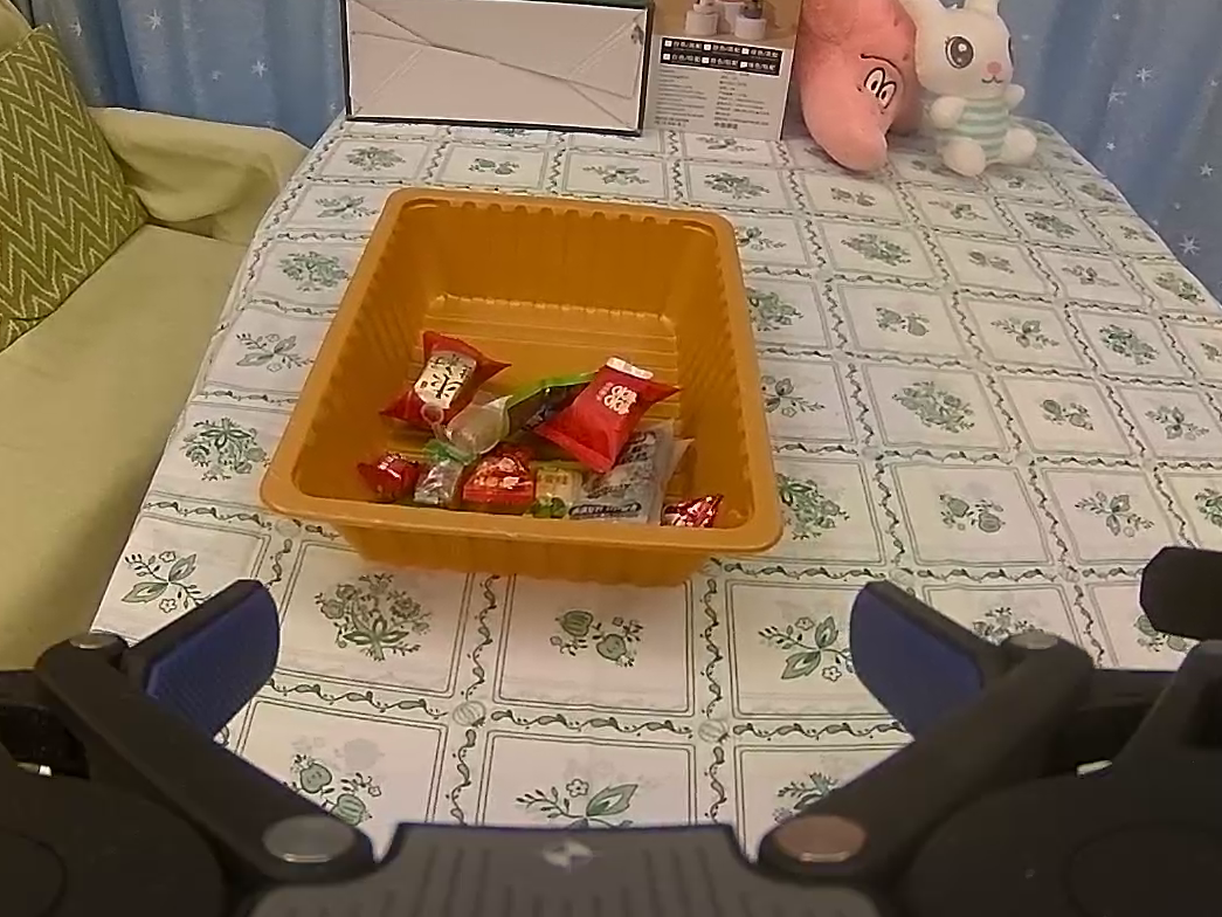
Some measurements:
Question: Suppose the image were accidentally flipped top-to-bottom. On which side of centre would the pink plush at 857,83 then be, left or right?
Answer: right

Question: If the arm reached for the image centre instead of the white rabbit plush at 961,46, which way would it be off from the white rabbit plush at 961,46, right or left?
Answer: left

